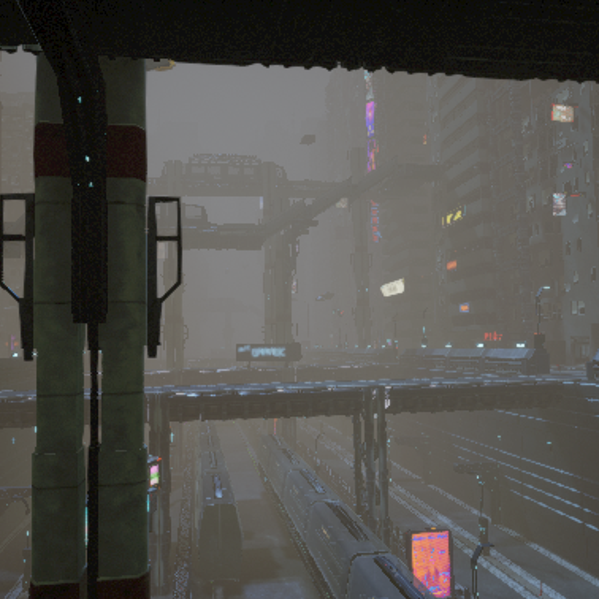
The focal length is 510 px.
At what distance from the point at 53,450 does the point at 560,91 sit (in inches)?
2338

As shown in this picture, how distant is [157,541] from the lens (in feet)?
95.9

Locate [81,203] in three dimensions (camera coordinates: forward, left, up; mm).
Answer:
(9344, 4148, 1803)

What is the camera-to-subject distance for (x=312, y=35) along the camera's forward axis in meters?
9.25

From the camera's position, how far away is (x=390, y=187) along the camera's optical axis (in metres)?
78.9

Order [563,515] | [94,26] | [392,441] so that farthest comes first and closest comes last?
[392,441] > [563,515] > [94,26]

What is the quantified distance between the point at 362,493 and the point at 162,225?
142ft

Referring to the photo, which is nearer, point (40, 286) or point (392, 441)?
point (40, 286)

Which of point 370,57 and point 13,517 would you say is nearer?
point 370,57

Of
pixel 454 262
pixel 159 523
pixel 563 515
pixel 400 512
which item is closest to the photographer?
pixel 159 523

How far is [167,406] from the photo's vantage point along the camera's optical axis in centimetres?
3021

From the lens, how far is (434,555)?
35.5m

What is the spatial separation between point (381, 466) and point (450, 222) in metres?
44.5

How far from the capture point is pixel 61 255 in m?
9.77

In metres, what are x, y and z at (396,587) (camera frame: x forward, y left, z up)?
(20.20, -3.80, -11.46)

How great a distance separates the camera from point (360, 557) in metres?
23.5

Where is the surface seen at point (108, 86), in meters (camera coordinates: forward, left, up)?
(10.28, 3.96, 4.37)

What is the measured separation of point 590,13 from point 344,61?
4159mm

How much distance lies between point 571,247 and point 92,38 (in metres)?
53.1

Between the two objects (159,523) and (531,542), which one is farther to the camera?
(531,542)

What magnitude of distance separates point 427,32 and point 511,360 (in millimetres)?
36575

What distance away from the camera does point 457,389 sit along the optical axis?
33363mm

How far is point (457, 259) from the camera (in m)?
67.9
